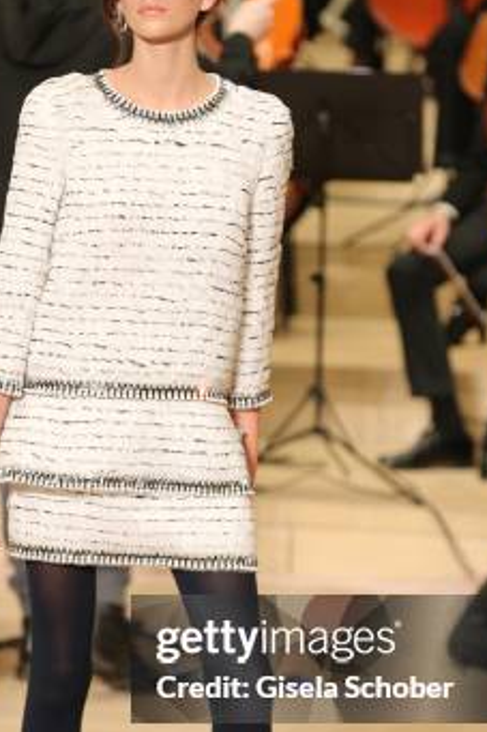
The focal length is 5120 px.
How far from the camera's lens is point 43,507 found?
18.8 feet

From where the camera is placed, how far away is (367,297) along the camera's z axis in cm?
1490

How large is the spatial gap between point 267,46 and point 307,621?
7.96 m

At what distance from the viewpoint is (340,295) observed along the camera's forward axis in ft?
48.9

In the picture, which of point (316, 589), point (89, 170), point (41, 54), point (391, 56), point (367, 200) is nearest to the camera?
point (89, 170)

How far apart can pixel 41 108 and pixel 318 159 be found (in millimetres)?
6278

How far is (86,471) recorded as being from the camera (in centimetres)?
570

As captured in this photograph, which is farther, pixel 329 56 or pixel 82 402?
pixel 329 56

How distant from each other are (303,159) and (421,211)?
12.5 ft

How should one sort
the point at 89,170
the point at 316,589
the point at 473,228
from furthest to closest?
the point at 473,228 > the point at 316,589 > the point at 89,170

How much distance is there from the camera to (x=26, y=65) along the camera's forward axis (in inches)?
349

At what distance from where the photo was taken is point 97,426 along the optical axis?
224 inches

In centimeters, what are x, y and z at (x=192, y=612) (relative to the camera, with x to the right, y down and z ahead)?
(-6, 28, 578)

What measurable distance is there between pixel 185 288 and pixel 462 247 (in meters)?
7.21

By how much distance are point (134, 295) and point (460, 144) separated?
790 centimetres

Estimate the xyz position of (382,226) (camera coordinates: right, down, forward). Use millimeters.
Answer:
(415, -415, 15220)

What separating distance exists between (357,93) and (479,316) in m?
1.17

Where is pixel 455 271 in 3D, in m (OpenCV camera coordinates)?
(0.53, -0.24, 12.83)

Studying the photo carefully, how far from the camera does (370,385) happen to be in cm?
1362

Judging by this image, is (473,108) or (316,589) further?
(473,108)

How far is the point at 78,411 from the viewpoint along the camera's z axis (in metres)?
5.71

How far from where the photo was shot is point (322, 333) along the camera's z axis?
45.0ft

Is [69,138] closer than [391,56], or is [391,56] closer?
[69,138]
